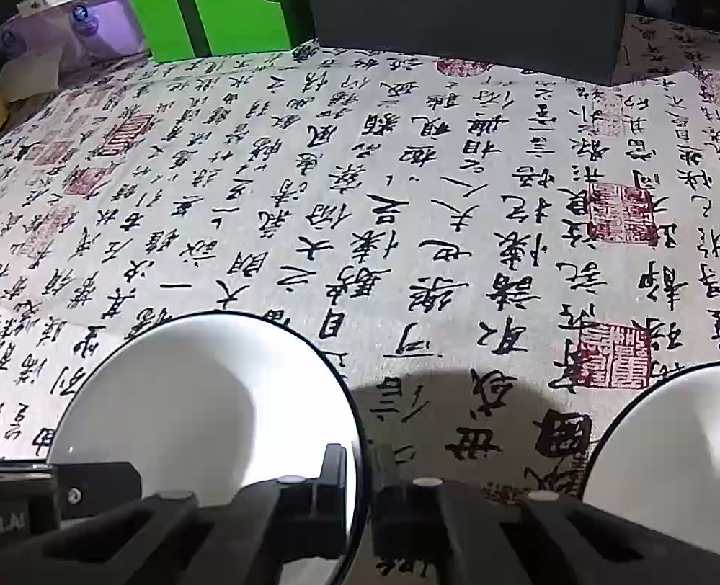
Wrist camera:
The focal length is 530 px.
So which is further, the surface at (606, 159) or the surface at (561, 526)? surface at (606, 159)
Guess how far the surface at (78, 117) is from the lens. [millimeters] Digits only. 484
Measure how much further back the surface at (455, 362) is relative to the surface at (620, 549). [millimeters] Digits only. 167
